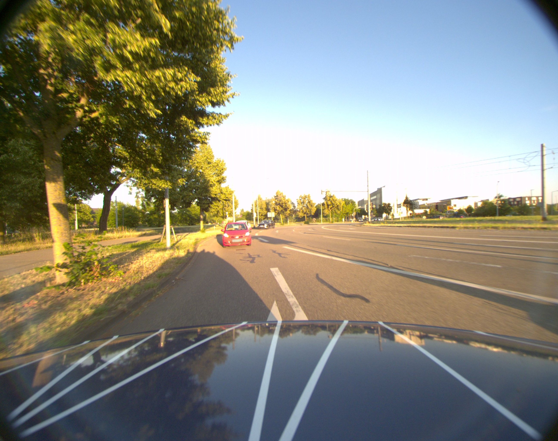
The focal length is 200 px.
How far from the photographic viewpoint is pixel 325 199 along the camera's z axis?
2547 inches

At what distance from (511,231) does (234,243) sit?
17.4 metres

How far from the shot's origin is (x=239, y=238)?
10.9m

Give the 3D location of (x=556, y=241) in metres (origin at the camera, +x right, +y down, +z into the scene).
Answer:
(12.42, 0.86, 8.80)

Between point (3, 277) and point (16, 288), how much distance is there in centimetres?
224

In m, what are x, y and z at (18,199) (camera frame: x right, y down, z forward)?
(-15.80, -1.42, 11.82)

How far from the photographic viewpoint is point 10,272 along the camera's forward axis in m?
6.86

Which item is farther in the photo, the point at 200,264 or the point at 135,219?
the point at 135,219

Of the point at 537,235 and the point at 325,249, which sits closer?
the point at 325,249

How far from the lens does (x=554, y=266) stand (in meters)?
5.35

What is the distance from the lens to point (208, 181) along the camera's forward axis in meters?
20.9

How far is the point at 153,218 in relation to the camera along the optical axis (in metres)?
61.5

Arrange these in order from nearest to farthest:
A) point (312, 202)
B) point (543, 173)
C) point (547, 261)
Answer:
point (547, 261)
point (543, 173)
point (312, 202)

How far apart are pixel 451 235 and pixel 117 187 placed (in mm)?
18276

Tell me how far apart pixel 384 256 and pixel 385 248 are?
172 centimetres

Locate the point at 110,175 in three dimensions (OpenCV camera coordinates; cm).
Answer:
(-701, -194, 812)

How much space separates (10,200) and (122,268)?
11.3 metres

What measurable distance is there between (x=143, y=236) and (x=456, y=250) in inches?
1049

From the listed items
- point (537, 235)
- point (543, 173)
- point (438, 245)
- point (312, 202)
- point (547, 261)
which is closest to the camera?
point (547, 261)

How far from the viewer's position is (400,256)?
7.41 metres

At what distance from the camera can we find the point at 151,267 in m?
7.11

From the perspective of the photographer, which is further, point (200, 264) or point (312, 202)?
point (312, 202)

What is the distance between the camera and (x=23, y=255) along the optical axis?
1025 cm
